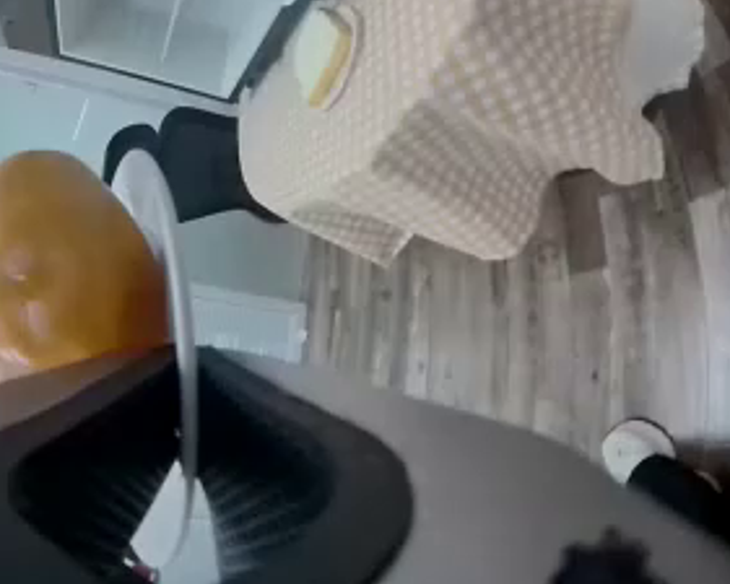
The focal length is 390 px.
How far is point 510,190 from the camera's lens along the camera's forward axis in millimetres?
494

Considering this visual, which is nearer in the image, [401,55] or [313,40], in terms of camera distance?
[401,55]

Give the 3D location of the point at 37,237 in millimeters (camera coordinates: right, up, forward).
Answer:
(-87, 9, 83)

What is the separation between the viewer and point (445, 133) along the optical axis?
395 millimetres

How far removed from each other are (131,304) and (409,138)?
13.47 inches

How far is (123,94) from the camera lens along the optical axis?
1.574 m

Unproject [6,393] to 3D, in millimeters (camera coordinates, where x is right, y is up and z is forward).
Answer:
(-67, -27, 61)

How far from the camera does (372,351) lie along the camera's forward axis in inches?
69.54

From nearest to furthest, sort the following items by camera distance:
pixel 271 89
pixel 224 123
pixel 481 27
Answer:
pixel 481 27 → pixel 271 89 → pixel 224 123

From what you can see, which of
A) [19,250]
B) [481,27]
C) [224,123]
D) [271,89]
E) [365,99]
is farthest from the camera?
[224,123]

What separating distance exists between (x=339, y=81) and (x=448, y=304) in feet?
3.607

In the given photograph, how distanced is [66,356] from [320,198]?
0.424m

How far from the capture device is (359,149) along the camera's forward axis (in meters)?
0.413

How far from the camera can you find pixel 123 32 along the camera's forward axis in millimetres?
623

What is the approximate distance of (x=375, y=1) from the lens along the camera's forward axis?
1.289 ft

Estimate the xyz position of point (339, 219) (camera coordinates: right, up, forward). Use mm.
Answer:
(-36, 107, 607)

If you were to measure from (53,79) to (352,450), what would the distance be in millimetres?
2225

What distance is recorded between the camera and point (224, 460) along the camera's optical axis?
0.103 metres

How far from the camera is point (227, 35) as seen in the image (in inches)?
30.75

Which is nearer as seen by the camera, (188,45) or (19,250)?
(19,250)

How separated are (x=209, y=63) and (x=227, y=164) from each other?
0.547m

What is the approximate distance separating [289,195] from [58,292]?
492 millimetres

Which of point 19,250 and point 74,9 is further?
point 74,9
